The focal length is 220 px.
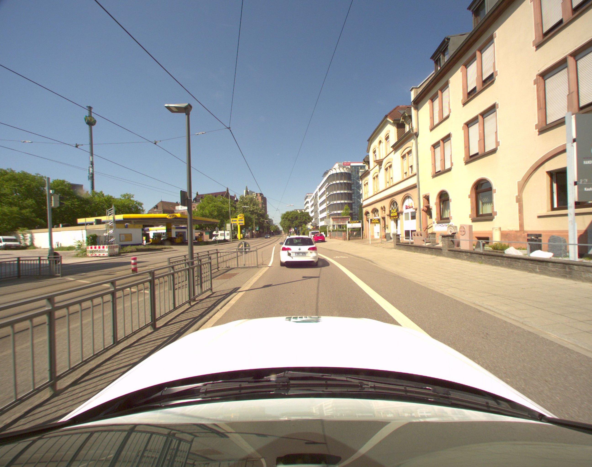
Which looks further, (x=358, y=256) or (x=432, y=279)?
(x=358, y=256)

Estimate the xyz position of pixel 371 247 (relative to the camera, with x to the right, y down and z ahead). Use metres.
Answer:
(5.91, 1.25, 18.35)

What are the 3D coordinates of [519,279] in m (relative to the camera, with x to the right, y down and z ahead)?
(5.80, 1.23, 5.86)

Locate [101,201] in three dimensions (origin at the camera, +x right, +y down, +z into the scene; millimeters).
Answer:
(-60220, -9085, 67255)

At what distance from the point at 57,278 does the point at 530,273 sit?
1751 centimetres

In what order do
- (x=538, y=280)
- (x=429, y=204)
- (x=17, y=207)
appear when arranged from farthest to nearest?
(x=17, y=207) > (x=429, y=204) > (x=538, y=280)

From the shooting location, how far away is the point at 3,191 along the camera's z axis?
50.2m

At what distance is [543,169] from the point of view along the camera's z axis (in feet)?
21.1

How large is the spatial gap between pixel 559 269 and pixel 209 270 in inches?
356

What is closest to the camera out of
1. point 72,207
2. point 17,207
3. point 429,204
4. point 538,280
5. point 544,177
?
point 538,280

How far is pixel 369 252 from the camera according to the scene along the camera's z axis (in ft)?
47.2

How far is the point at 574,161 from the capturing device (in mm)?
6335

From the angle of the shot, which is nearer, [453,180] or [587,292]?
[587,292]

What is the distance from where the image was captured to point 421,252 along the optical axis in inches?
486

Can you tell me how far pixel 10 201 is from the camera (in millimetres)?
48849

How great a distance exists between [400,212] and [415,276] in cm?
1568

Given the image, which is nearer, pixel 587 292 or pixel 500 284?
pixel 587 292

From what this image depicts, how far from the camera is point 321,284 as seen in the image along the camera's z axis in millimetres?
6551

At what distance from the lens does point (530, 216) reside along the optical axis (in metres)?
9.34

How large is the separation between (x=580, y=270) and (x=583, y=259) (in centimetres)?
26

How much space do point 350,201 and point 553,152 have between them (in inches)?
2504

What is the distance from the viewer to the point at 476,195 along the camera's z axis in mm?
12878

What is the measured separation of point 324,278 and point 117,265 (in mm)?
13238
